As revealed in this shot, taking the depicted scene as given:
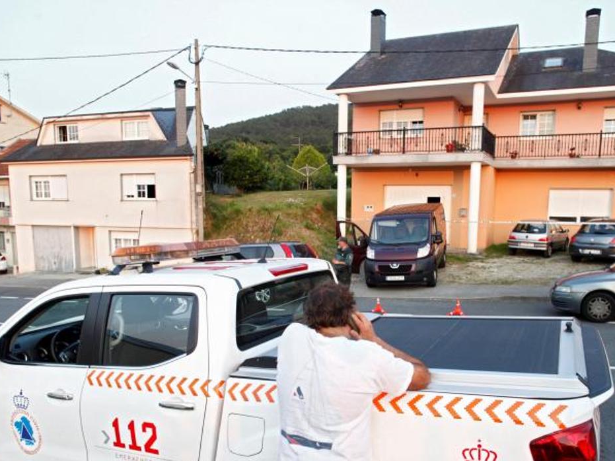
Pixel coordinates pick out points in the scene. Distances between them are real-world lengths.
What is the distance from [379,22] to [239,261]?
880 inches

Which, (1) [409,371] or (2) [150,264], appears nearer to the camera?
(1) [409,371]

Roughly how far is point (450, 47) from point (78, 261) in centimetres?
2145

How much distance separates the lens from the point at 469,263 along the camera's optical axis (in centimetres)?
1688

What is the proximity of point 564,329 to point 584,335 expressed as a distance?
0.14 m

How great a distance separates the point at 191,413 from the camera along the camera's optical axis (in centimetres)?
252

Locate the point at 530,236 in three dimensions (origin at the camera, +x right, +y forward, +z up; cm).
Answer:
(850, 1787, -21)

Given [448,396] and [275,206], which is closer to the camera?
[448,396]

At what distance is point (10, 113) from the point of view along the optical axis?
116 feet

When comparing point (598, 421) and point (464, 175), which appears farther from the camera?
point (464, 175)

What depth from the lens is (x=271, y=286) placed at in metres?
3.05

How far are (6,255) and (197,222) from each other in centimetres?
1907

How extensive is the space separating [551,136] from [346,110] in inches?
350

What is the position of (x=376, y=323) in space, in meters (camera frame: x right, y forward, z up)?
(0.52, 3.51, -0.70)

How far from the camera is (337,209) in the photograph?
67.6 feet

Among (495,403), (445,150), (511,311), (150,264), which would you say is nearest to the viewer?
(495,403)

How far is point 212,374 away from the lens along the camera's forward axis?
8.31ft

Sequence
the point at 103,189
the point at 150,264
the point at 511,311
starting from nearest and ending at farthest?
the point at 150,264 → the point at 511,311 → the point at 103,189

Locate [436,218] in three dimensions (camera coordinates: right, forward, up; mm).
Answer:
(4209, 15218, 376)

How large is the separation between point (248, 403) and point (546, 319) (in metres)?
2.20

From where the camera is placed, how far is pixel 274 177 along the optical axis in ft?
119

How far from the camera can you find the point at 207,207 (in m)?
23.2

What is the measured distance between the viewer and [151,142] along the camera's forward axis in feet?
75.9
